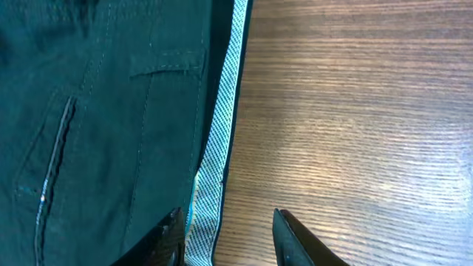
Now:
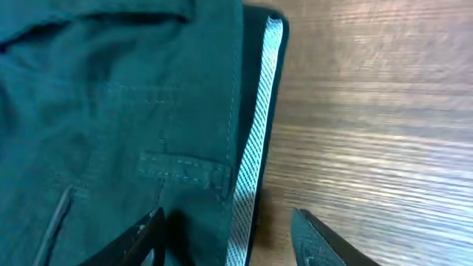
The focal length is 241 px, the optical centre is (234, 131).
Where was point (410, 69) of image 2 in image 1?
out of view
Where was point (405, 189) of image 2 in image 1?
[343, 79]
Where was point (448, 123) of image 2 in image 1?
[376, 25]
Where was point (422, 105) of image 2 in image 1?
[358, 13]
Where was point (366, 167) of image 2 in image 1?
[315, 66]
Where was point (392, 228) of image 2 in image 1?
[334, 109]
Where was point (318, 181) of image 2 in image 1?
[279, 81]
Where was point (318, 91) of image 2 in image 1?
[278, 9]
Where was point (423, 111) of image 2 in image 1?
[358, 18]
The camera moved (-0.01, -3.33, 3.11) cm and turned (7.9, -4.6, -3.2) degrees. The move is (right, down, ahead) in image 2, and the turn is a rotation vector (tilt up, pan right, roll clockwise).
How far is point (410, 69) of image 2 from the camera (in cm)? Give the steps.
Match in image 1: out of view, so can't triangulate
Depth by eye ≈ 11.5 cm
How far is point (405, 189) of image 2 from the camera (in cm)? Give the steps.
Match in image 1: (343, 79)
Lens distortion: small
Corrected for the turn = (343, 79) rotated by (-7.9, 4.6, 3.2) degrees = (367, 118)
Shift in y = 118 - 189 = -71 px
Pixels from centre = 118 - 131 = -13 px
Depth = (focal length · move down - pixels from centre · move ahead) / shift = (241 · (-3.33) - (-13) · 3.11) / (-71) = (-802.53 - (-40.43)) / (-71) = -762.1 / (-71) = 10.7 cm
